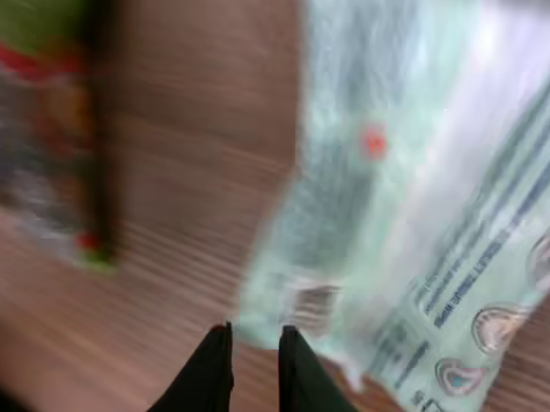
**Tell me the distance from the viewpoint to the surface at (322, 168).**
~11.5 centimetres

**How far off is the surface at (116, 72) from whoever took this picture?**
~14.0 centimetres

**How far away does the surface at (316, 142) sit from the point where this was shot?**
~11.3 centimetres

